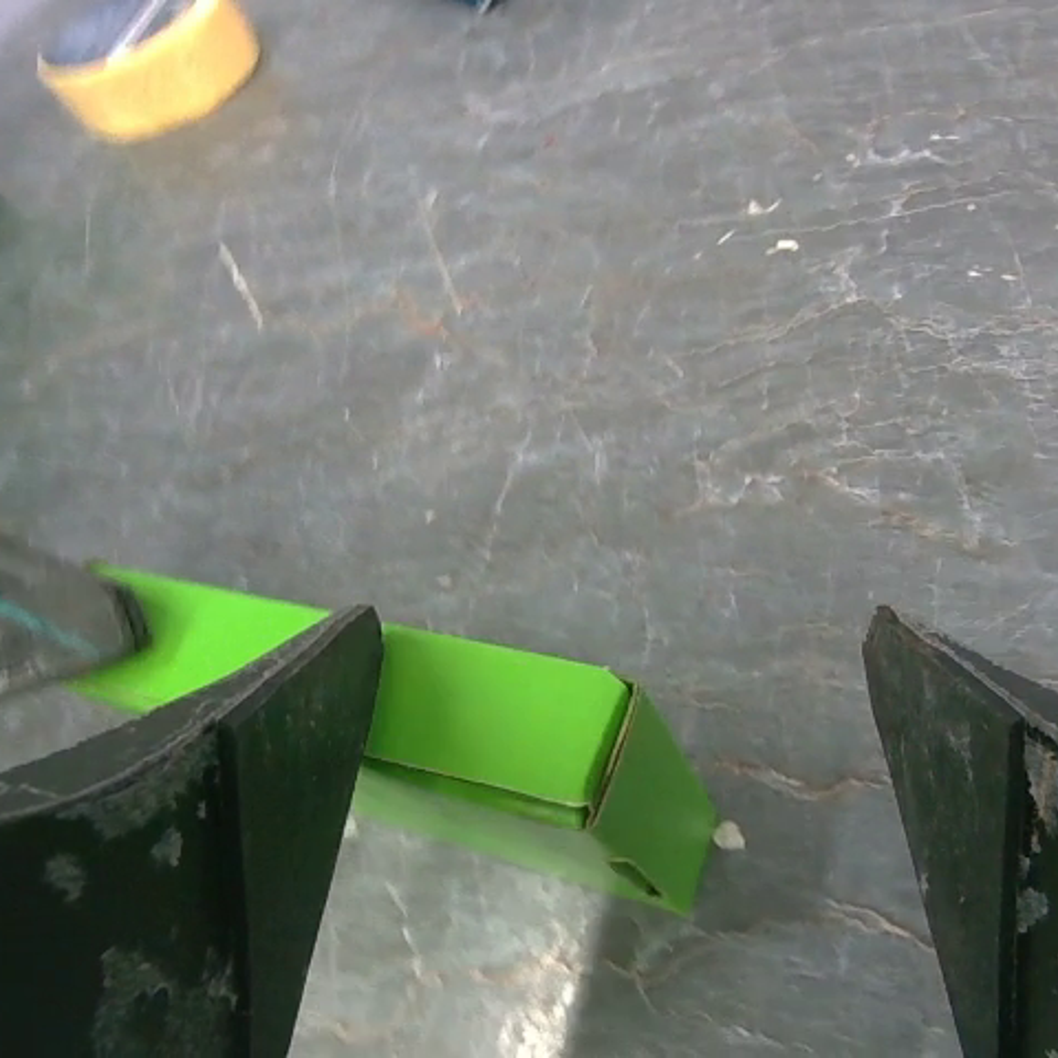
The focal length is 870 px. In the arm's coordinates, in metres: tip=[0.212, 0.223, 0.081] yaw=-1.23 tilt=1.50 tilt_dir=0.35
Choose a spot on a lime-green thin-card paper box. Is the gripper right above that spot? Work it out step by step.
Lime-green thin-card paper box: pixel (494, 715)
Spot straight below the gripper: (695, 779)
Offset right in the picture ≈ -0.018 m
Offset up in the picture ≈ -0.016 m (measured parallel to the ground, though from here the point appears above the landing spot)
Picture right, in the arm's axes = (cos(yaw), sin(yaw)) = (cos(-1.23), sin(-1.23)) = (0.334, -0.942)
Picture up, in the arm's axes = (-sin(yaw), cos(yaw)) = (0.942, 0.334)
Move = offset right × picture right + offset up × picture up = -0.018 × (0.334, -0.942) + (-0.016) × (0.942, 0.334) = (-0.021, 0.012) m
Goal = tip + move = (0.212, 0.223) + (-0.021, 0.012) = (0.191, 0.235) m
Length of the move = √((-0.021)² + 0.012²) = 0.024 m
Lined up (within 0.02 m)? 0.024 ≥ 0.02, so no
